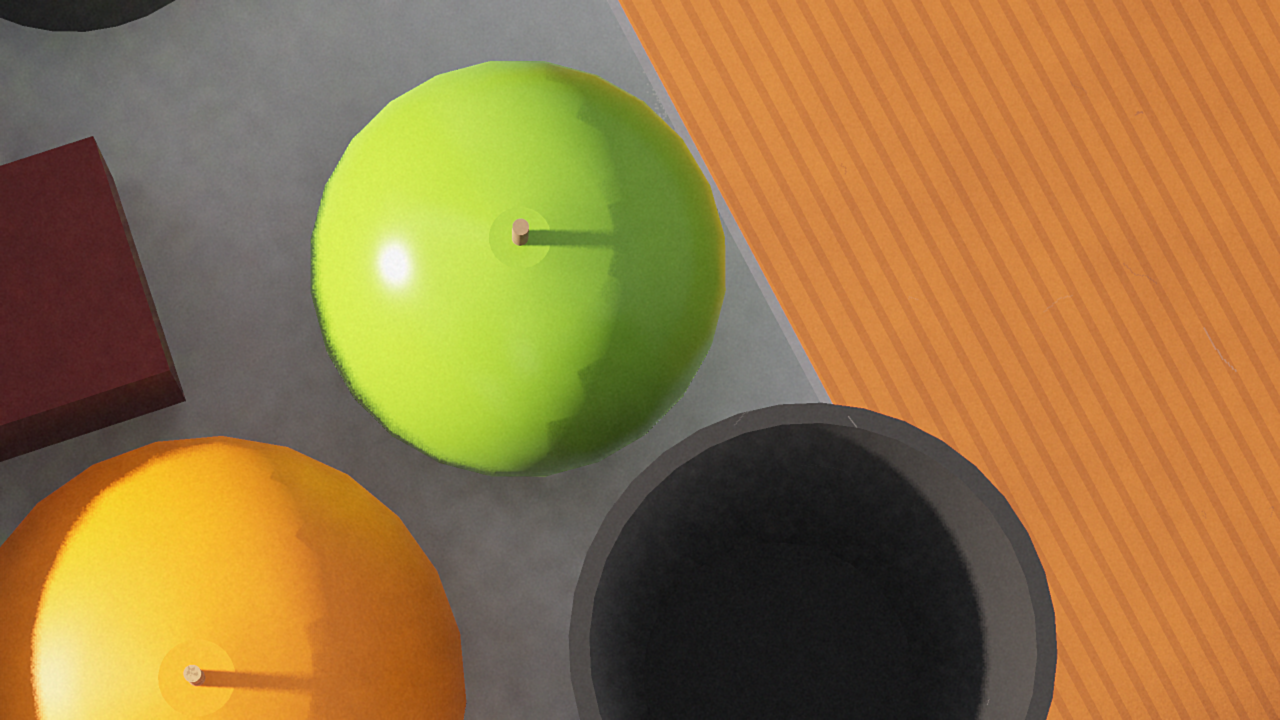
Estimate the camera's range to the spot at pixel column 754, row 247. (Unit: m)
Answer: 1.59
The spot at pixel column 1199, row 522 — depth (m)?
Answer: 1.58
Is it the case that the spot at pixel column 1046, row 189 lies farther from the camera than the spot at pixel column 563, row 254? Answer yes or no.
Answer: yes
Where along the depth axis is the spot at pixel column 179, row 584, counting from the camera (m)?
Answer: 0.64
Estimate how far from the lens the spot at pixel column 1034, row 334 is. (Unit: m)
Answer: 1.58
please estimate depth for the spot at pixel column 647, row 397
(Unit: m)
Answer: 0.67
